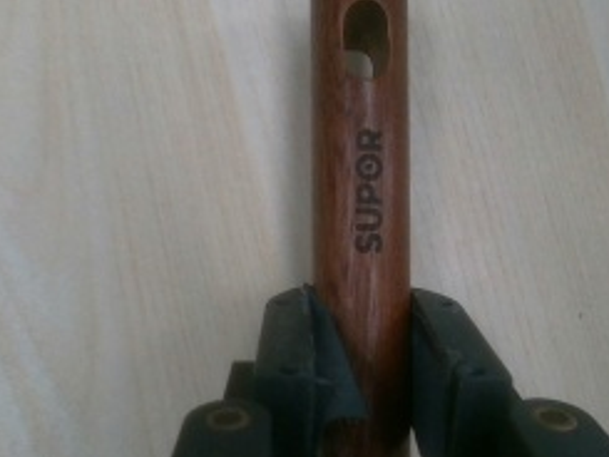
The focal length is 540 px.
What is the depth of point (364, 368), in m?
0.087
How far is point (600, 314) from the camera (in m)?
0.122
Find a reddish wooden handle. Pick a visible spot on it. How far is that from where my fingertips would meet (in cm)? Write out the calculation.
Where the fingertips would meet: pixel (350, 326), depth ≈ 11.2 cm
Reddish wooden handle: pixel (361, 232), depth ≈ 8.7 cm
Forward = object depth − fingertip depth = 8.7 − 11.2 = -2.5 cm
Right of the fingertips ≈ 0.0 cm
Down from the fingertips ≈ -1.7 cm
Total distance = √(forward² + right² + down²) = √((-2.5)² + 0.0² + (-1.7)²) = 3.0 cm
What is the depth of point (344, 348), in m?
0.088
